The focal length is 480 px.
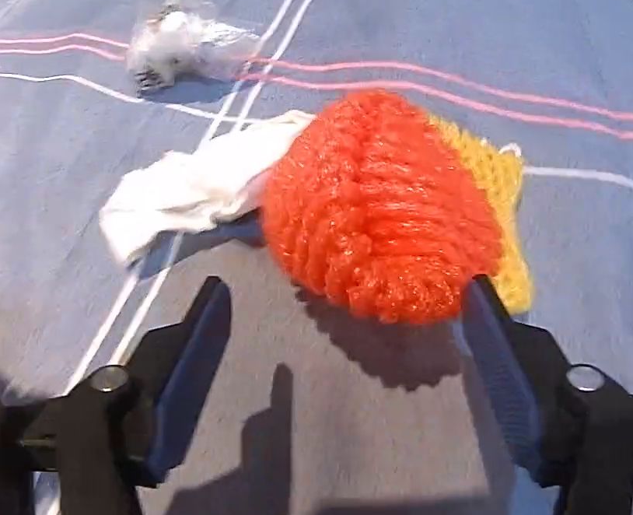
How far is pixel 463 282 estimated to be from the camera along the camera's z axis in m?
0.13

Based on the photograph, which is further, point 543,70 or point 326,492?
point 543,70

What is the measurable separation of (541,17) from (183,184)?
9.71 inches

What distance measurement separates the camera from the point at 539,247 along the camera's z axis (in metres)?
0.18

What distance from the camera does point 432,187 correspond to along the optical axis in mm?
137

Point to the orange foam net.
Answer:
(378, 210)

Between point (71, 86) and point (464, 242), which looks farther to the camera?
point (71, 86)

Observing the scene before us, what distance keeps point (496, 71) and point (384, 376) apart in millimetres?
176

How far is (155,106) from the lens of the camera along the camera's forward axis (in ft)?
0.81

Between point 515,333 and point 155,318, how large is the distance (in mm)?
140

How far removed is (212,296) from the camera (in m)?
0.11

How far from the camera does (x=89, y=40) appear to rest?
0.950 ft

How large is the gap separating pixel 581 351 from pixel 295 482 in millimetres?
113

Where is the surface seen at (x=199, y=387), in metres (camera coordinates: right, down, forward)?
(-0.024, 0.027, 0.095)

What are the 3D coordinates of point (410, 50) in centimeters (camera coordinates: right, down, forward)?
(5.3, -11.7, 25.2)

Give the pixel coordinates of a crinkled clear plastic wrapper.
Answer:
(183, 45)

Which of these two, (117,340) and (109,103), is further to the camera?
(109,103)

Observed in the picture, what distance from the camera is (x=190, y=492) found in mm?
152

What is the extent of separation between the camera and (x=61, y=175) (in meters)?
0.23

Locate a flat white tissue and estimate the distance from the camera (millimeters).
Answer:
[190, 190], 190 millimeters
